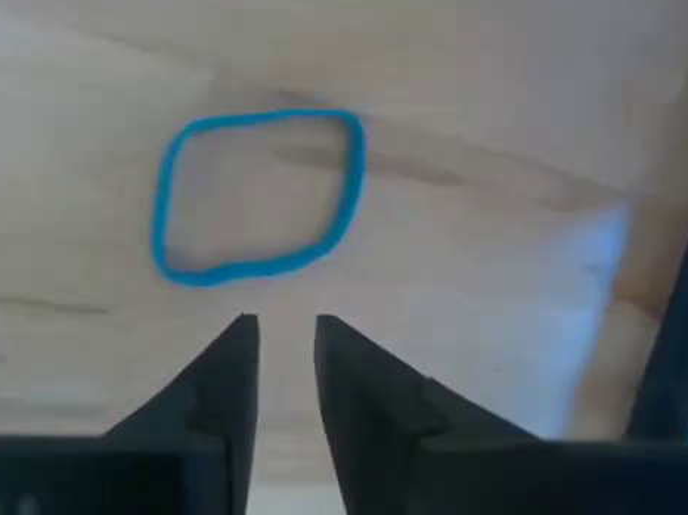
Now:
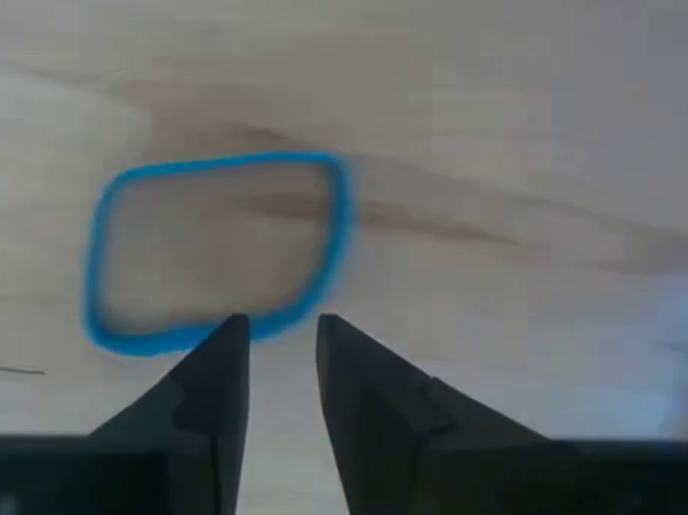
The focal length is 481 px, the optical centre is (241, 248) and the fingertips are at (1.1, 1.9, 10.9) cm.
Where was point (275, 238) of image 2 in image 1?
[305, 184]
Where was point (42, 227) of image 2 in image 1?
[118, 175]
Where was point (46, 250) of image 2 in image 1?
[121, 195]
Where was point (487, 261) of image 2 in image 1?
[462, 203]
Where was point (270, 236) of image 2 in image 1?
[301, 183]
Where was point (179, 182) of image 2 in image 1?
[231, 134]
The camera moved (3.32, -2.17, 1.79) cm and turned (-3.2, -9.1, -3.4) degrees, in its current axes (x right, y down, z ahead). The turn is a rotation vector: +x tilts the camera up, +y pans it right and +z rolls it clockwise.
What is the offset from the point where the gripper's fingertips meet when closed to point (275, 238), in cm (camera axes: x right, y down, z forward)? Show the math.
Same point in image 1: (305, 184)
Lens distortion: small
With the camera's turn undone = (305, 184) rotated by (3.2, 9.1, 3.4) degrees = (391, 160)
Shift in x = 391 - 275 = 116 px
Pixels from centre = 391 - 241 = 150 px
Depth = (focal length * move right - pixels from centre * move ahead) / shift = (481 * 3.32 - 150 * 1.79) / 116 = (1596.92 - 268.5) / 116 = 1328.42 / 116 = 11.5 cm
Right of the camera = (x - centre x) * depth / focal length = (275 - 241) * 11.5 / 481 = 0.8 cm
Down from the camera = (y - centre y) * depth / focal length = (238 - 248) * 11.5 / 481 = -0.2 cm
From the fingertips = (right, down, depth) - fingertips = (0.8, -0.2, 11.5) - (1.1, 1.9, 10.9) = (-0.3, -2.1, 0.6) cm
Would the fingertips close on that exact spot? maybe
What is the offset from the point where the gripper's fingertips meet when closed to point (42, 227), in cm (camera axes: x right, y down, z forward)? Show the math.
Same point in image 1: (118, 175)
Lens distortion: small
With the camera's turn undone = (118, 175) rotated by (3.2, 9.1, 3.4) degrees = (201, 145)
Shift in x = 201 - 42 = 159 px
Pixels from centre = 201 - 241 = -40 px
Depth = (focal length * move right - pixels from centre * move ahead) / shift = (481 * 3.32 - (-40) * 1.79) / 159 = (1596.92 - (-71.6)) / 159 = 1668.52 / 159 = 10.5 cm
Right of the camera = (x - centre x) * depth / focal length = (42 - 241) * 10.5 / 481 = -4.3 cm
Down from the camera = (y - centre y) * depth / focal length = (227 - 248) * 10.5 / 481 = -0.5 cm
From the fingertips = (right, down, depth) - fingertips = (-4.3, -0.5, 10.5) - (1.1, 1.9, 10.9) = (-5.4, -2.4, -0.4) cm
Would the fingertips close on that exact spot? no
